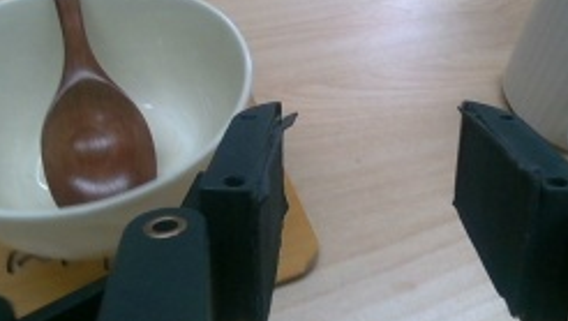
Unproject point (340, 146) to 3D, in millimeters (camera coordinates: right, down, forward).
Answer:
(29, -8, 256)

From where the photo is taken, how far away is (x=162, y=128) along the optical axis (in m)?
0.240

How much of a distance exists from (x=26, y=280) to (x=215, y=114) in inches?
3.84

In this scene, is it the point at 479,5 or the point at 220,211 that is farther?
the point at 479,5

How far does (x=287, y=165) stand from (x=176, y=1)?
92 mm

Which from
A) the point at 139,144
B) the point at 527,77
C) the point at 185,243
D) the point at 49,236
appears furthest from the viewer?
the point at 527,77

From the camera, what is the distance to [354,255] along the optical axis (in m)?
0.219

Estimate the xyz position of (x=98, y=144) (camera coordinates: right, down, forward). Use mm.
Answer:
(-71, -7, 197)

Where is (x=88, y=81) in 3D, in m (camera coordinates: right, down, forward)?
(-0.079, -0.032, 0.206)

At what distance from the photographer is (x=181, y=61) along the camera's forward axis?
0.756ft

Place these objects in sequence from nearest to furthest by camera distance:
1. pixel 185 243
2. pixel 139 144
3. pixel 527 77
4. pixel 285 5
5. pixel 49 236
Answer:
pixel 185 243
pixel 49 236
pixel 139 144
pixel 527 77
pixel 285 5

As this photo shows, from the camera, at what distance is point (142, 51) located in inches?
9.22

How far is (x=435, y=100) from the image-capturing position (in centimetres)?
27.9

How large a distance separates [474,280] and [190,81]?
0.501 feet

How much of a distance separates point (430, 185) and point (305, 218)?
0.065 metres

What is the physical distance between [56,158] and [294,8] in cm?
18.9

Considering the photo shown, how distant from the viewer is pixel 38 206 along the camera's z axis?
0.218 m

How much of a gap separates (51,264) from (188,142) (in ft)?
0.242

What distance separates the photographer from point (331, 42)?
0.307 meters

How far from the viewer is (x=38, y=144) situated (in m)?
0.227

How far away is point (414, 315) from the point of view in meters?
0.203

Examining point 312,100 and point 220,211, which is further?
point 312,100

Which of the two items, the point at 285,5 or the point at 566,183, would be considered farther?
the point at 285,5
